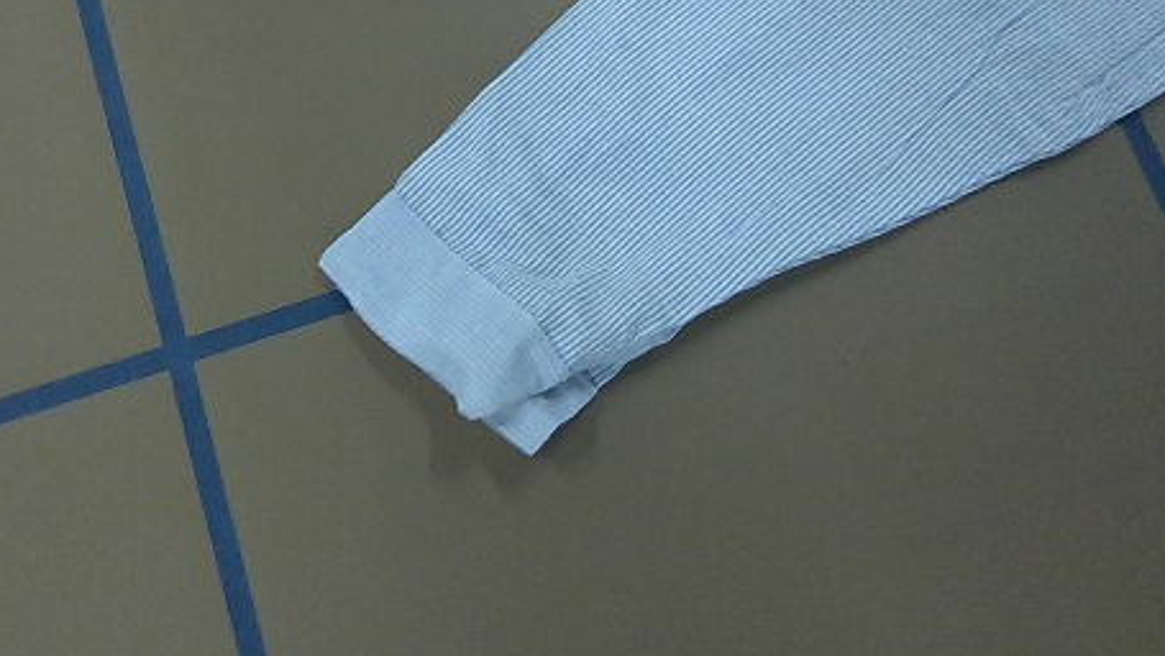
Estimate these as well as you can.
Lengthwise, the cuff located at (467, 321) comes in at around 11 cm.
The cuff located at (467, 321) measures 4 cm across.
Seen from the camera, the cuff located at (467, 321) lies at a depth of 46 cm.
